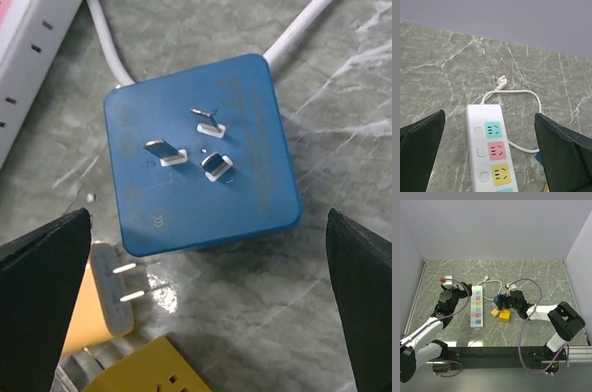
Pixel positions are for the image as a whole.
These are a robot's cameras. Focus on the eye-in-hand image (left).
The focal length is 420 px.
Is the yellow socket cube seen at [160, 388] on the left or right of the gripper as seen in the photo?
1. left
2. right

1

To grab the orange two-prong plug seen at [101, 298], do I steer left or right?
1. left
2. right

1

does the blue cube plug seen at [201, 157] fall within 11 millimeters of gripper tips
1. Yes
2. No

2

